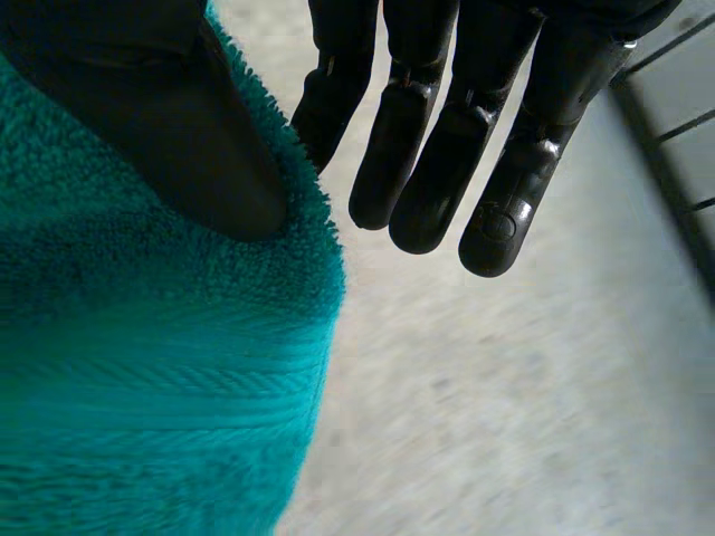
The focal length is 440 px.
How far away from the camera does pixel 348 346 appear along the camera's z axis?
0.604 meters

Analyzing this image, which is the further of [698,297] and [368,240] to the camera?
[698,297]

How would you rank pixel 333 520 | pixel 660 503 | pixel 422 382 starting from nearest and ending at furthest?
pixel 333 520, pixel 422 382, pixel 660 503

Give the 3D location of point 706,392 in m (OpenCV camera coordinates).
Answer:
(0.816, 0.296, 1.007)

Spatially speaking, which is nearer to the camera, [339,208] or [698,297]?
[339,208]

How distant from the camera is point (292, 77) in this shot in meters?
0.695

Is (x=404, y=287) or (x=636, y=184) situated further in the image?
(x=636, y=184)

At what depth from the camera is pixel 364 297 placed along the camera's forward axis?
640 millimetres

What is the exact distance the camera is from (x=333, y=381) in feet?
1.900

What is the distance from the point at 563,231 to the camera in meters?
0.924

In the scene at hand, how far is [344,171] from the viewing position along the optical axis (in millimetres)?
690

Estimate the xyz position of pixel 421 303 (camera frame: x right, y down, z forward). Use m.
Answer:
(0.106, 0.060, 0.689)

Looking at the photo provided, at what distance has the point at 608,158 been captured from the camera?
44.03 inches

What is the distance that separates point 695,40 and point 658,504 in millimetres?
1287

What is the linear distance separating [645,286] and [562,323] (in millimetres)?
337

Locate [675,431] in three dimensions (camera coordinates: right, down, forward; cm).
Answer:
(66.8, 34.8, 90.5)

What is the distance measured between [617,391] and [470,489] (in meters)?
0.421

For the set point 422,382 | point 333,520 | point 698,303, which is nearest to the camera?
point 333,520

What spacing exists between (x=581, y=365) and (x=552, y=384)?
0.097 metres

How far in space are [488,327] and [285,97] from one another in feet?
1.633

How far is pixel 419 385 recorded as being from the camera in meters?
0.641

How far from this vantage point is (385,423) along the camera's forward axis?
0.597 m
